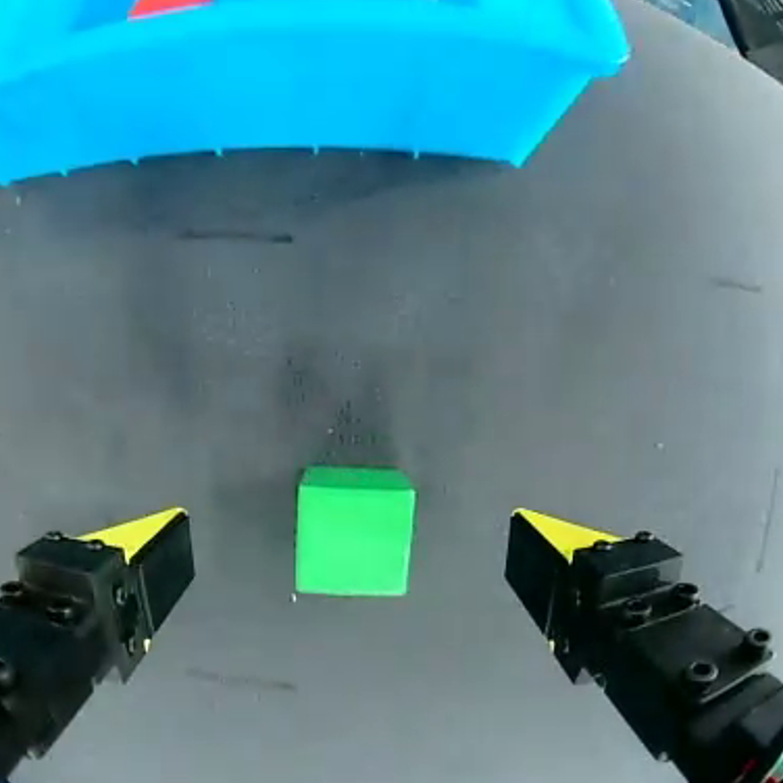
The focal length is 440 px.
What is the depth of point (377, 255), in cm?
13.5
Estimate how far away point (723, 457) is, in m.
0.137
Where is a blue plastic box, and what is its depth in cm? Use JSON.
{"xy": [246, 84], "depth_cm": 9.8}
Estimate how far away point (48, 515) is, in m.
0.124
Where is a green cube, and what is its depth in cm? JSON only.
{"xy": [352, 529], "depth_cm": 10.2}
